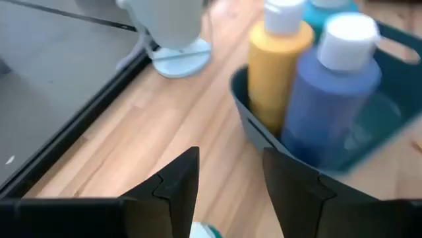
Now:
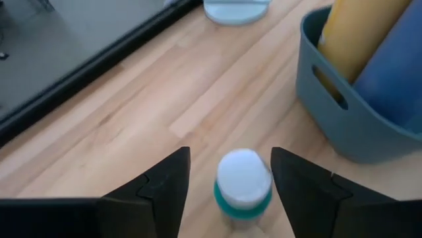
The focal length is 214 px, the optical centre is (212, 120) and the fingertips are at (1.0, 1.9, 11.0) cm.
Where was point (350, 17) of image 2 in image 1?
[262, 83]
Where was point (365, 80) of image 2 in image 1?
[288, 129]
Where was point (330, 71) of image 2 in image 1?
[259, 125]
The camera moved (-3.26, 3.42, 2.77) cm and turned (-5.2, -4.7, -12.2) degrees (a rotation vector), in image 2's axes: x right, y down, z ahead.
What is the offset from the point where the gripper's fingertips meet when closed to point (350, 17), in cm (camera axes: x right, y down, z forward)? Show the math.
Match in image 1: (262, 83)
Lens distortion: small
Corrected for the turn = (262, 83) rotated by (5.2, 4.7, 12.2) degrees = (291, 76)
Parallax in x = 291 - 350 = -59 px
Pixels from centre = 291 - 212 = 79 px
Depth = (focal length · move right - pixels from centre · move ahead) / parallax = (214 · (-3.26) - 79 · 2.77) / (-59) = (-697.64 - 218.83) / (-59) = -916.47 / (-59) = 15.5 cm
Right of the camera ≈ 10.1 cm
Down from the camera ≈ -7.6 cm
From the fingertips = (right, down, depth) - fingertips = (10.1, -7.6, 15.5) - (1.0, 1.9, 11.0) = (9.1, -9.5, 4.5) cm
Between the fingers? no
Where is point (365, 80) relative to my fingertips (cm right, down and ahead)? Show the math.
Match in image 1: (288, 129)
Lens distortion: small
Corrected for the turn = (288, 129) rotated by (5.2, 4.7, 12.2) degrees = (306, 128)
Parallax in x = 306 - 365 = -59 px
Pixels from centre = 306 - 212 = 94 px
Depth = (focal length · move right - pixels from centre · move ahead) / parallax = (214 · (-3.26) - 94 · 2.77) / (-59) = (-697.64 - 260.38) / (-59) = -958.02 / (-59) = 16.2 cm
Right of the camera = (x - centre x) · depth / focal length = (365 - 212) · 16.2 / 214 = 11.6 cm
Down from the camera = (y - centre y) · depth / focal length = (80 - 120) · 16.2 / 214 = -3.0 cm
From the fingertips = (right, down, depth) - fingertips = (11.6, -3.0, 16.2) - (1.0, 1.9, 11.0) = (10.6, -4.9, 5.2) cm
Between the fingers? no
